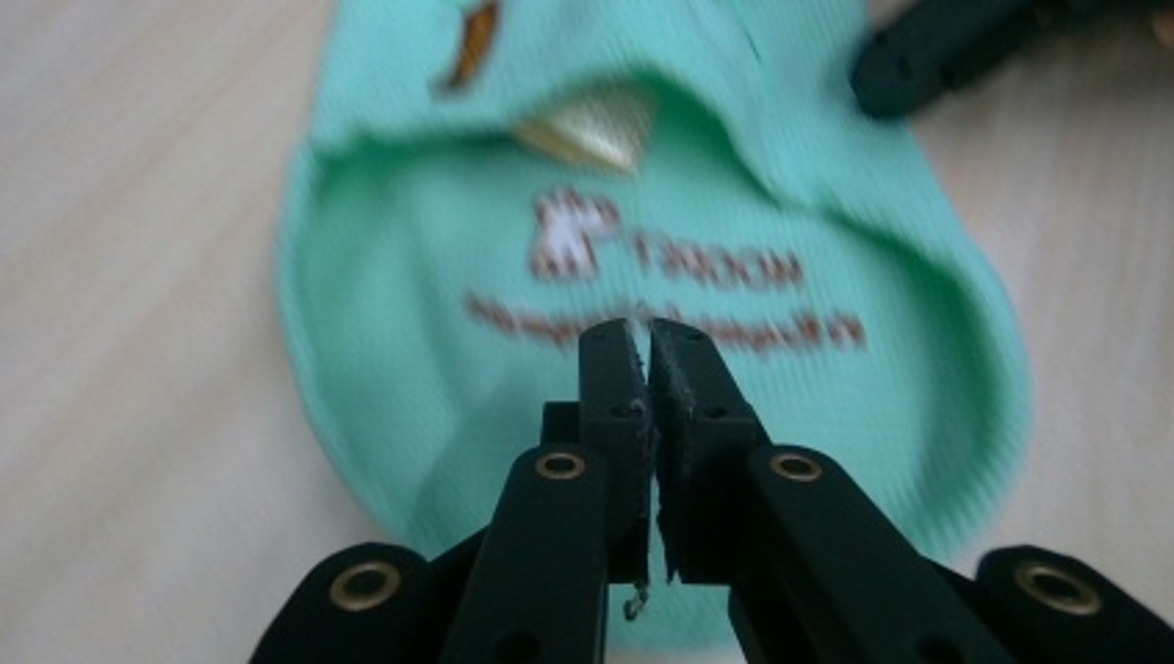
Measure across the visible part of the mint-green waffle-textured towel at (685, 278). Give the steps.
Actual size ≈ 17.0 cm
Edges: (281, 278), (995, 278)
Size in pixels = 995 − 281 = 714 px
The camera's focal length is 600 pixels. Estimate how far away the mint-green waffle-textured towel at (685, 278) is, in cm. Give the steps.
Depth = focal length × actual size ÷ size in pixels = 600 × 17.0 ÷ 714 = 14.3 cm
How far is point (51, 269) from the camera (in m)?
0.14
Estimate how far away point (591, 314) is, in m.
0.14
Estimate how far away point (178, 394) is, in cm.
12.9
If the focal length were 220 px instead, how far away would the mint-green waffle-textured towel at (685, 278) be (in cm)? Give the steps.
Depth = focal length × actual size ÷ size in pixels = 220 × 17.0 ÷ 714 = 5.2 cm
